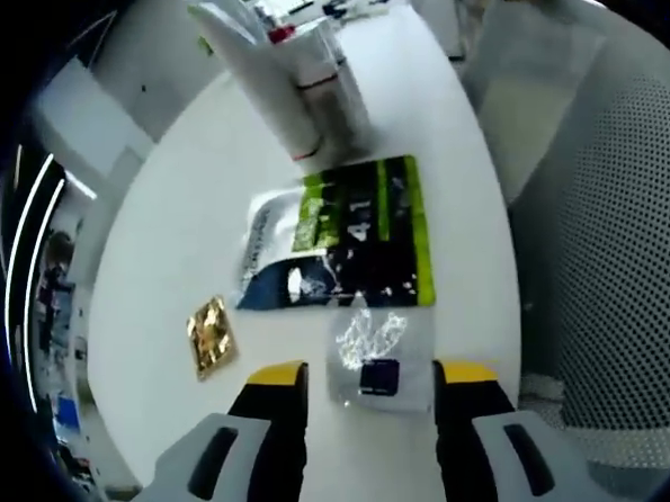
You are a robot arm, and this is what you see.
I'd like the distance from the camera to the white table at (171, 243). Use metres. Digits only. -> 0.283
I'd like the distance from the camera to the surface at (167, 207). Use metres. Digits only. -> 0.347
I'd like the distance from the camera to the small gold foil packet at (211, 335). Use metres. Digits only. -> 0.186
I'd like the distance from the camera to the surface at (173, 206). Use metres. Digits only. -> 0.332
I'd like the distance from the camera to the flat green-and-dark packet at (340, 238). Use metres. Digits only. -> 0.167
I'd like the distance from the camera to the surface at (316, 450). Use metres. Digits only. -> 0.115
